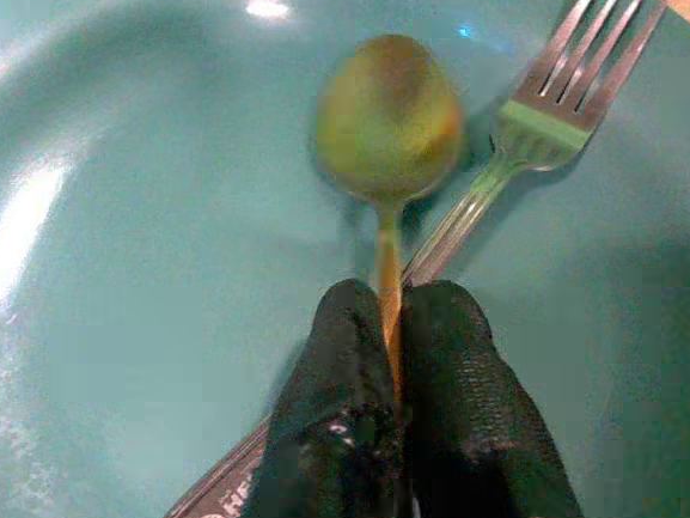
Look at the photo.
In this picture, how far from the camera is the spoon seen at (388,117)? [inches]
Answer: About 4 inches.
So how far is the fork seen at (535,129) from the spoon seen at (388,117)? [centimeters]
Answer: ~4 centimeters
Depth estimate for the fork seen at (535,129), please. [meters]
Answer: Maybe 0.11 meters.
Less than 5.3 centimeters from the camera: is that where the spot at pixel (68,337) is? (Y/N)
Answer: N
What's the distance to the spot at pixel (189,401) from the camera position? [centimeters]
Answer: Roughly 10 centimeters from the viewpoint.
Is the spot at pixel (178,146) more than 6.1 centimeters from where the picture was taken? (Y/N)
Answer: Y
